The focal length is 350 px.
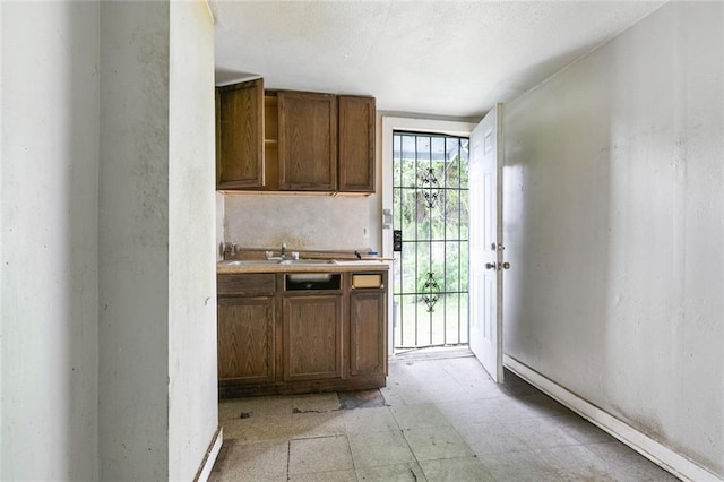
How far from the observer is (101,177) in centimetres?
124

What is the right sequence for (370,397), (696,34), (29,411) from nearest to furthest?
(29,411) → (696,34) → (370,397)

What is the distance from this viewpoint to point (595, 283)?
221 cm

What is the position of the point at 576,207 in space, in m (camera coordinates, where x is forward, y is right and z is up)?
(2.37, 1.43, 0.22)

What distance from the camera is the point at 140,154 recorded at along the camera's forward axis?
126 centimetres

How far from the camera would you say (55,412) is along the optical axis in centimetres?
104

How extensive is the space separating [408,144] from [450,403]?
91.2 inches

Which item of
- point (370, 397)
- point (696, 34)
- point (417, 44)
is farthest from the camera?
point (370, 397)

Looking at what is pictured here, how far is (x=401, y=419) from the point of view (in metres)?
2.25

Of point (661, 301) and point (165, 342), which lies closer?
point (165, 342)

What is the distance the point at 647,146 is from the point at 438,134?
1.88 metres

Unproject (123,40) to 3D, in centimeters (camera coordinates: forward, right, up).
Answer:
(124, -83, 70)

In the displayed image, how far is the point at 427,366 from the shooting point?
313cm

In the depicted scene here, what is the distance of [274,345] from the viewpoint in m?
2.52

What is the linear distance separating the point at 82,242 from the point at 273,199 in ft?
6.57

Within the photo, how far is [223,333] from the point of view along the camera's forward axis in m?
2.45

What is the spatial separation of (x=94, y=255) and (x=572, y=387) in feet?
9.10

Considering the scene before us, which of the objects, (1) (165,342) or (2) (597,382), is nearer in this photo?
(1) (165,342)

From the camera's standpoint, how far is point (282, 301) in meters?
2.53

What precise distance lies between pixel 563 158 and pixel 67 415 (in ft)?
9.60

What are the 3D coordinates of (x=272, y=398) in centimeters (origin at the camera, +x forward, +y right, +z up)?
(252, -64, -112)

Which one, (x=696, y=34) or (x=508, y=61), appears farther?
(x=508, y=61)

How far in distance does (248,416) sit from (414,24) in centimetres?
256
